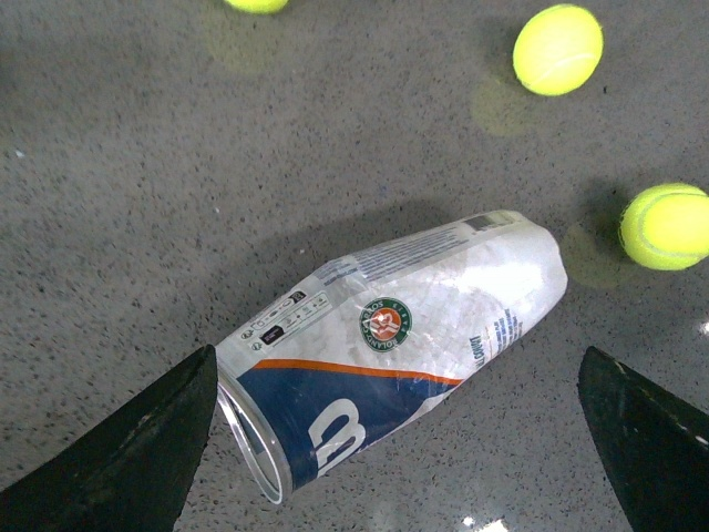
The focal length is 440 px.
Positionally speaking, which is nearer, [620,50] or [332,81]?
[332,81]

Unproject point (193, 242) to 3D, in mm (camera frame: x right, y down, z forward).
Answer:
(-96, -18, 263)

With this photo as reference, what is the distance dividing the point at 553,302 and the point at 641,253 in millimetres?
133

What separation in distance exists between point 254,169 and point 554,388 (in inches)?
10.16

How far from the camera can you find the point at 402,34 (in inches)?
14.33

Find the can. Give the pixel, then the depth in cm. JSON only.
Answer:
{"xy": [388, 355], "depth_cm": 20.4}

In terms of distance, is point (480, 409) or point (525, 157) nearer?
point (480, 409)

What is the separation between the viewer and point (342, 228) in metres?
0.296

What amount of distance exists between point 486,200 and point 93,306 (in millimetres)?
273

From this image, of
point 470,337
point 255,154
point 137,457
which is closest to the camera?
point 137,457

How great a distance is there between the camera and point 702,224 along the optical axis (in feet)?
1.018

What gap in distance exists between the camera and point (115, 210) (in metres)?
0.254

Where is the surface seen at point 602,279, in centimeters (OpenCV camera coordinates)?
(19.9, 0.6, 35.2)

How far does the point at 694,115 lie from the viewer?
0.445m

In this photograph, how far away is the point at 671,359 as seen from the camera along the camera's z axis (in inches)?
13.95

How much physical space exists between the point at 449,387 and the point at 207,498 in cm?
13.9

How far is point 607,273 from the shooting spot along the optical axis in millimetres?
356

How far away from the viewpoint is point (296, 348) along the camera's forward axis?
0.192 m
